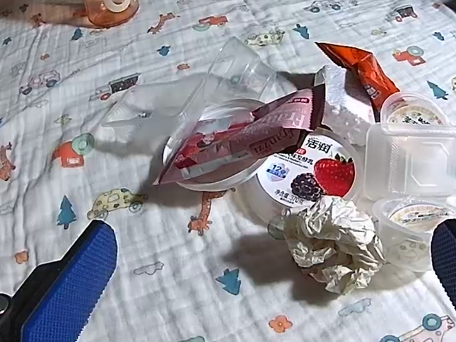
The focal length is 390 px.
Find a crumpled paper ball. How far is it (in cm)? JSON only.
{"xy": [334, 243], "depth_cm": 22.1}
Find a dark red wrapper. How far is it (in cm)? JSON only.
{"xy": [246, 135], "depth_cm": 24.5}
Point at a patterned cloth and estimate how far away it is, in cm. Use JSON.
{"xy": [18, 127], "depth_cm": 33.5}
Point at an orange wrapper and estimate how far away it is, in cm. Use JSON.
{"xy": [362, 73], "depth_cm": 31.5}
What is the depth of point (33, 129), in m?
0.34
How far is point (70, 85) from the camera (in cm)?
37.8
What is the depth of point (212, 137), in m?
0.29
